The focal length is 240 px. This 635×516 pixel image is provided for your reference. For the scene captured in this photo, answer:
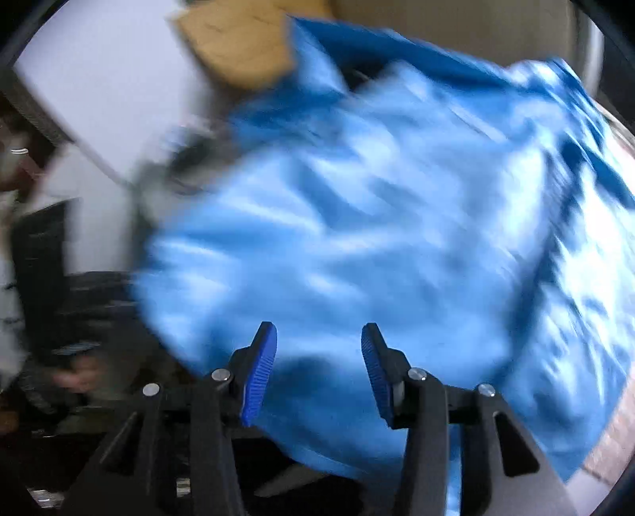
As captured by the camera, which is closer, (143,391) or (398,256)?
(143,391)

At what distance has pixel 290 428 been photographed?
130mm

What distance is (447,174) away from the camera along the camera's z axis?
0.607 feet

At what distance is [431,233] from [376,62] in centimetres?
32.9

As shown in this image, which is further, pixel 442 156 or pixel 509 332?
pixel 442 156

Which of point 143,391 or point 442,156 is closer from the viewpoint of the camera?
point 143,391

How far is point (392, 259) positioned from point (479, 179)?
11.8 cm

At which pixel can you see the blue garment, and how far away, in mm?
(377, 222), 182 mm

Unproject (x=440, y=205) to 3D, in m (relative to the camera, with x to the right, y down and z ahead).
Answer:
(0.098, -0.048, 0.176)

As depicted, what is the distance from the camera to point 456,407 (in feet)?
0.201

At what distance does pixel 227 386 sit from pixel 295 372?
0.082 meters

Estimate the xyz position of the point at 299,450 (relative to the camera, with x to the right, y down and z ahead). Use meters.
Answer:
(-0.012, 0.118, 0.122)

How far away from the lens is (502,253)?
5.77 inches

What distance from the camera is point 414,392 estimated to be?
2.71 inches

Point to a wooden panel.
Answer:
[238, 44]

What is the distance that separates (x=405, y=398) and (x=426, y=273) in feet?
0.354

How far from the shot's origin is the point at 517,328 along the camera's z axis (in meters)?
0.123

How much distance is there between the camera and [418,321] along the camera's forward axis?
0.148 meters

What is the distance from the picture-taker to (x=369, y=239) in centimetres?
17.8
